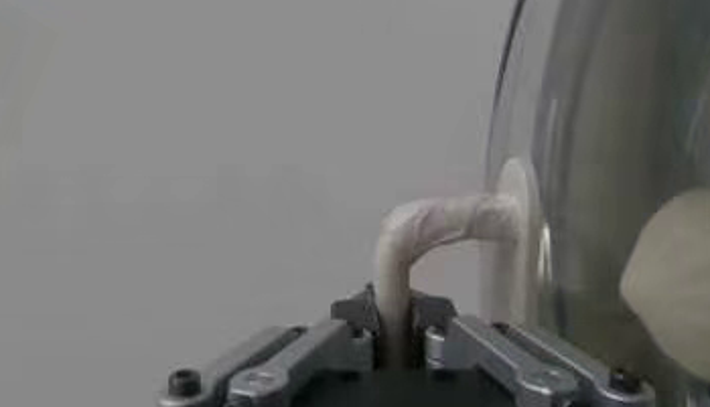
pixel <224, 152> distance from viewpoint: 50.1 centimetres
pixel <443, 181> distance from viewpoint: 50.7 centimetres
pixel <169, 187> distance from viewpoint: 50.1 centimetres
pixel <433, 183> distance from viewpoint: 50.7 centimetres
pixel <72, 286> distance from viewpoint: 50.3 centimetres
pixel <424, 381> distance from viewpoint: 17.1 centimetres
